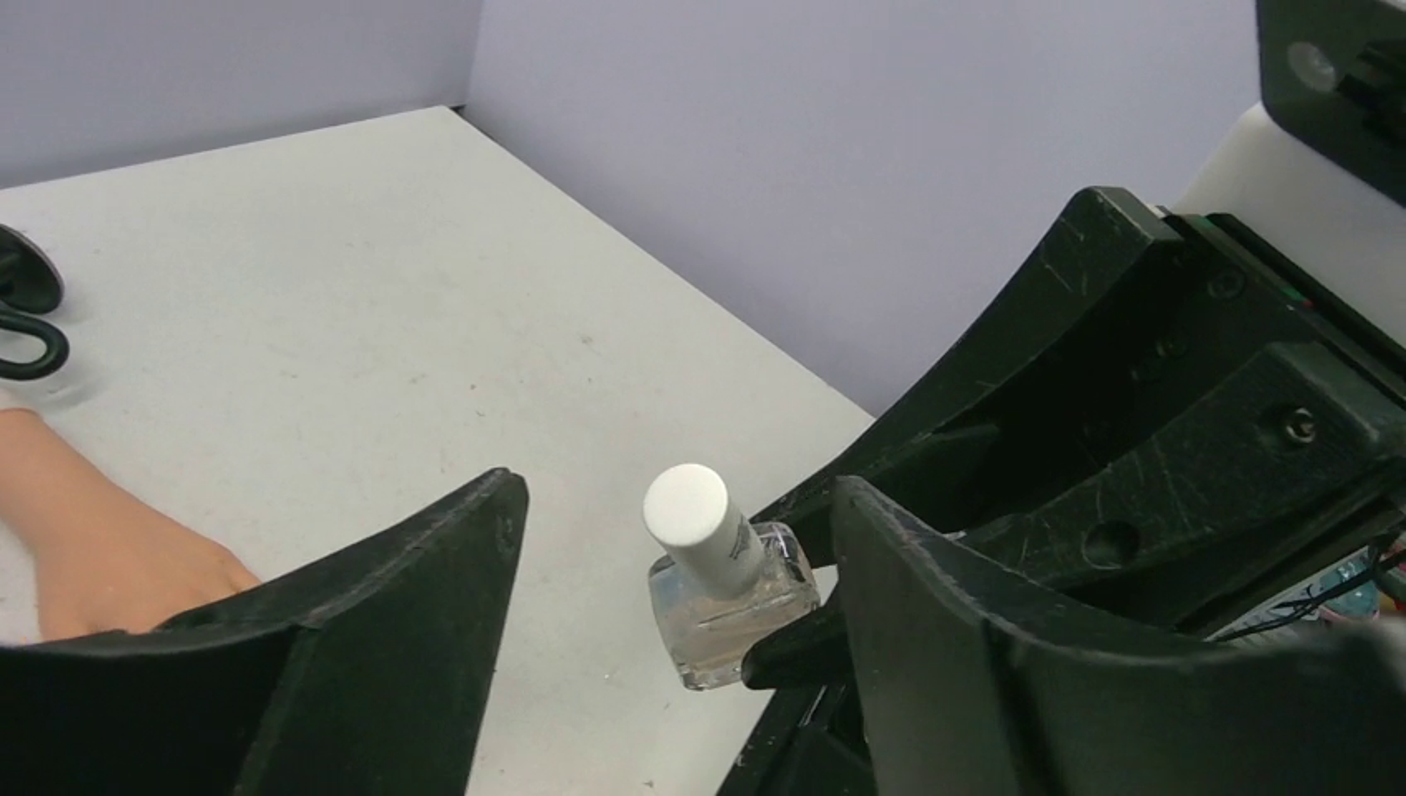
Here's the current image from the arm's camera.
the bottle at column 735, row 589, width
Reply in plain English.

Somewhere near 1.3 inches.

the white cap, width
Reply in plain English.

Somewhere near 0.5 inches.

